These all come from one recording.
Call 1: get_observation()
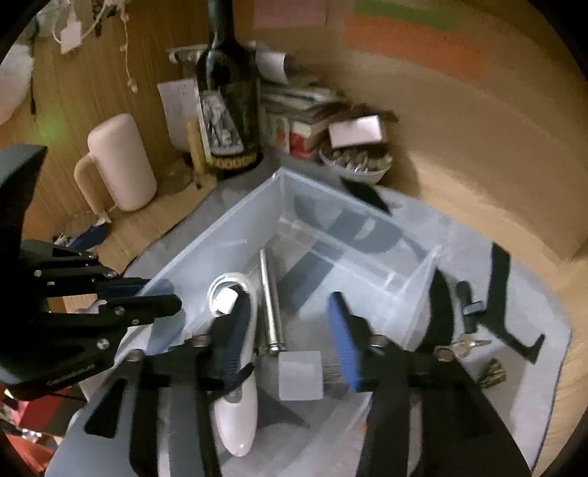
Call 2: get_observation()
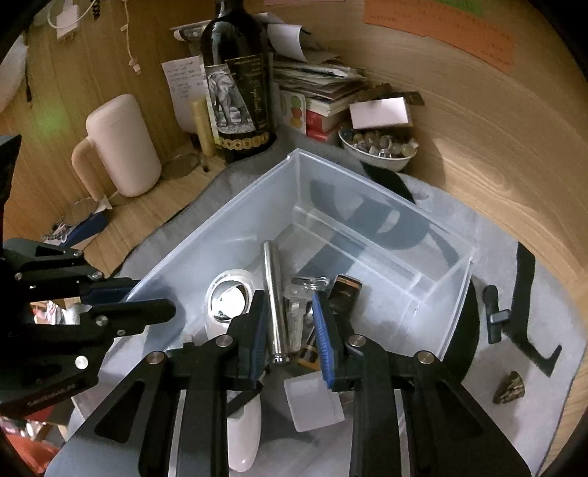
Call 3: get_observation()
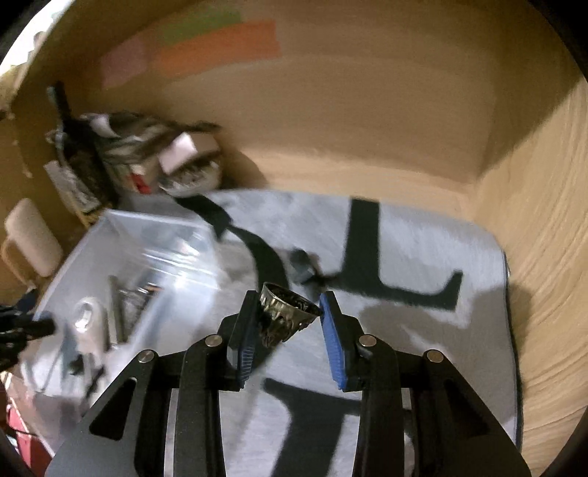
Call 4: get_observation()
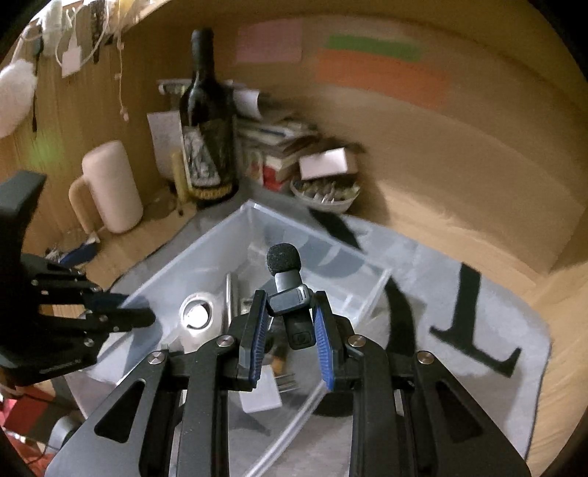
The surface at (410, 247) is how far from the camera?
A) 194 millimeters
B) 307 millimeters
B)
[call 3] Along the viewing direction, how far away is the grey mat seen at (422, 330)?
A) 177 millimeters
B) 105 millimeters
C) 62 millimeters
A)
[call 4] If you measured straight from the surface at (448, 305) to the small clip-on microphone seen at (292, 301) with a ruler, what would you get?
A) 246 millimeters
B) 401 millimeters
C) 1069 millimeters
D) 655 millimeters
A)
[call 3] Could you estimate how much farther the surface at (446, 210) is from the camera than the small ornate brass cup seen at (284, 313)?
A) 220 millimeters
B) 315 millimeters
A)
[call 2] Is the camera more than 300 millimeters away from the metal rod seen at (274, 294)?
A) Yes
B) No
B)
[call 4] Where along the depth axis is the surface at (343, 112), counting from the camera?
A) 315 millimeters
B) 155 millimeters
A)
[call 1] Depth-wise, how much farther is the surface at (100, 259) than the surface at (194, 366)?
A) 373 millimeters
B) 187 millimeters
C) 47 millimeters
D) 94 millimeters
B)
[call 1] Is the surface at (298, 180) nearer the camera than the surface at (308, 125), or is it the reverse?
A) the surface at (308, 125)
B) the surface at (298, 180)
B)
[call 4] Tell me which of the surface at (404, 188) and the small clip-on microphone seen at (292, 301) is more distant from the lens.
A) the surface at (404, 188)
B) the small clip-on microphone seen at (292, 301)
A)
